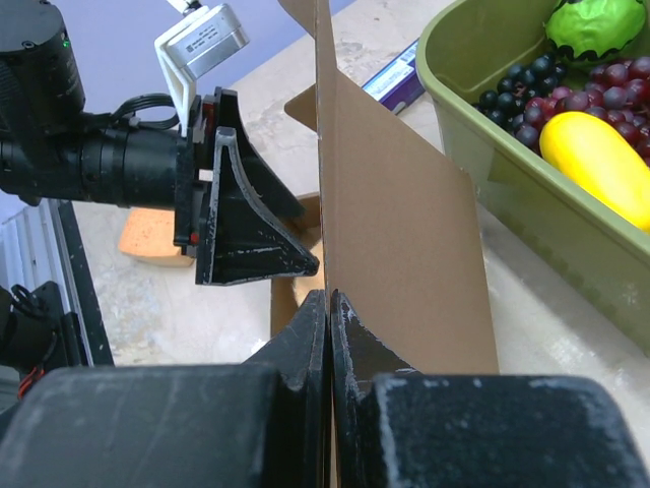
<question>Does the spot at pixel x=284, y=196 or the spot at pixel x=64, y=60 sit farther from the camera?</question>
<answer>spot at pixel x=284, y=196</answer>
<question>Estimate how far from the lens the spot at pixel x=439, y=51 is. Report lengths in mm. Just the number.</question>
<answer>370</answer>
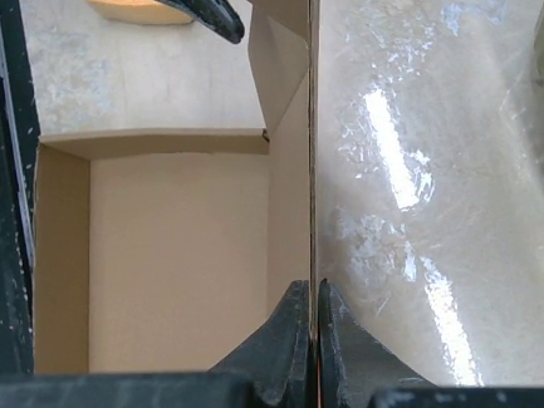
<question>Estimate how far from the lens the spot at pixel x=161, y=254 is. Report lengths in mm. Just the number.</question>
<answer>434</answer>
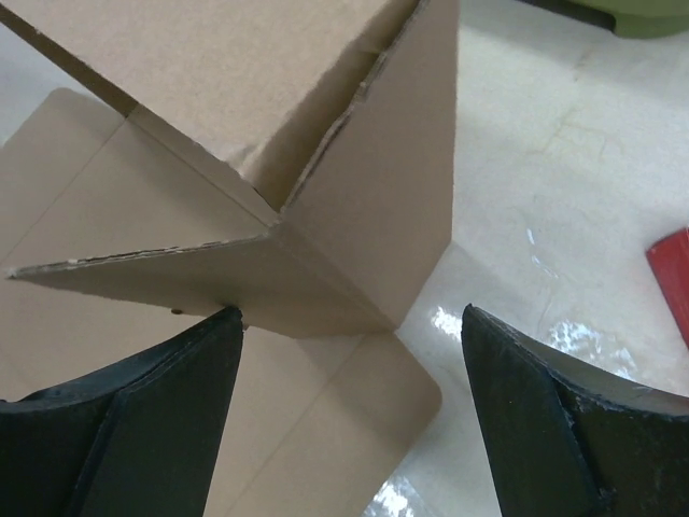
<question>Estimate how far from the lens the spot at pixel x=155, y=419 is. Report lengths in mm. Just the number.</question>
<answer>85</answer>
